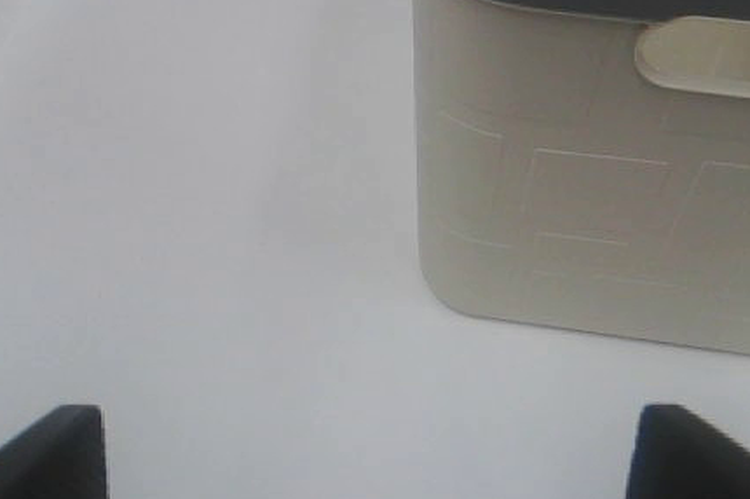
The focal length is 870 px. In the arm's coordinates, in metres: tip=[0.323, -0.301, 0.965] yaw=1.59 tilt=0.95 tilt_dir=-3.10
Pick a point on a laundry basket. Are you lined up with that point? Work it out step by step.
Laundry basket: pixel (736, 187)
Where the gripper would land if it went straight down: below the image
Error right in the image ≈ 0.133 m
Error up in the image ≈ 0.146 m
Image right, in the arm's axes = (cos(yaw), sin(yaw)) = (cos(1.59), sin(1.59)) = (-0.019, 1.000)
Image up, in the arm's axes = (-sin(yaw), cos(yaw)) = (-1.000, -0.019)
Move = error right × image right + error up × image up = 0.133 × (-0.019, 1.000) + 0.146 × (-1.000, -0.019) = (-0.149, 0.130) m
Goal = tip + move = (0.323, -0.301) + (-0.149, 0.130) = (0.174, -0.171) m
Length of the move = √((-0.149)² + 0.130²) = 0.198 m
Lined up (within 0.02 m)? 0.198 ≥ 0.02, so no
